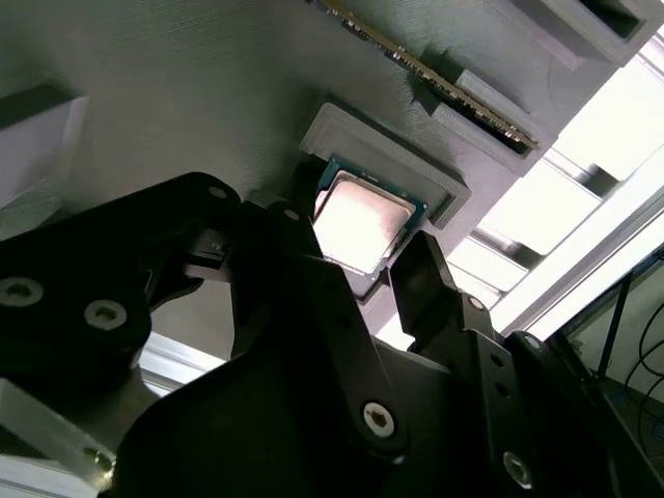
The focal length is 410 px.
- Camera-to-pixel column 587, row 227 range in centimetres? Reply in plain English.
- Pixel column 587, row 227 has a depth from the camera of 16.8 centimeters.
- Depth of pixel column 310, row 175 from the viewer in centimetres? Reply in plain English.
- In this image, the depth of pixel column 310, row 175 is roughly 14.5 centimeters.
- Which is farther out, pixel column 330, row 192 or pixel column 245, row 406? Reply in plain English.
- Between pixel column 330, row 192 and pixel column 245, row 406, the object deeper in the scene is pixel column 330, row 192.
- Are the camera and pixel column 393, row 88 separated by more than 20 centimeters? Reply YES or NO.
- NO
